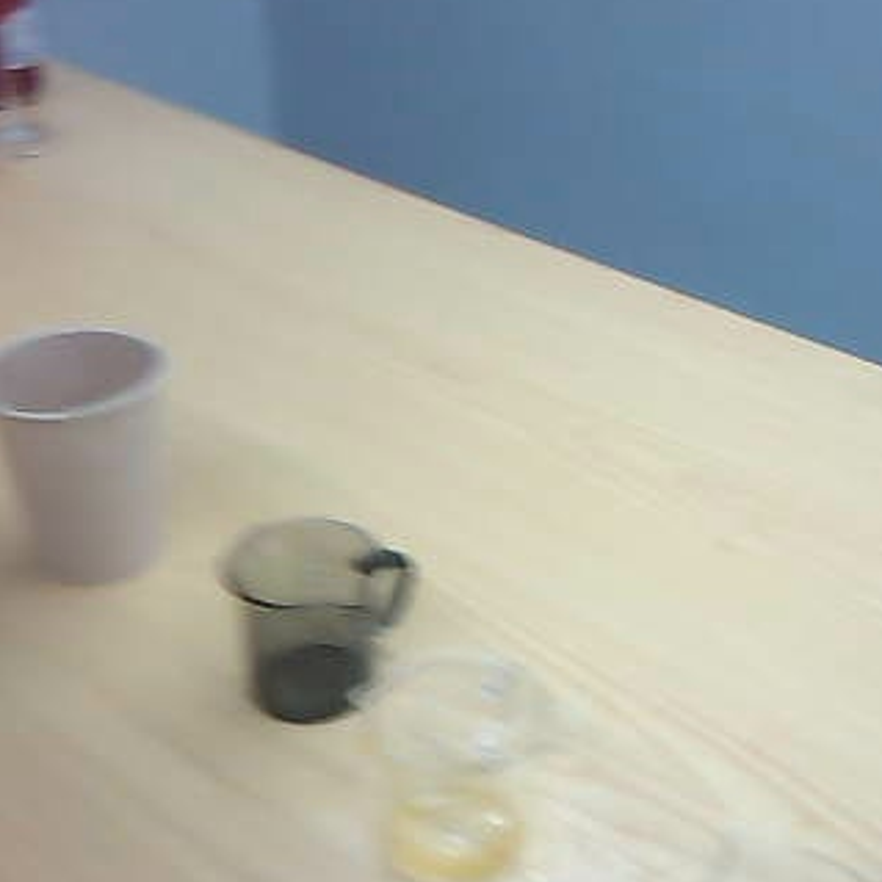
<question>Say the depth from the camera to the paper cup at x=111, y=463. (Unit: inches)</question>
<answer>Approximately 20.3 inches.</answer>
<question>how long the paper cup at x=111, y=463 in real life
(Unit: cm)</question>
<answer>Approximately 10.9 centimeters.</answer>
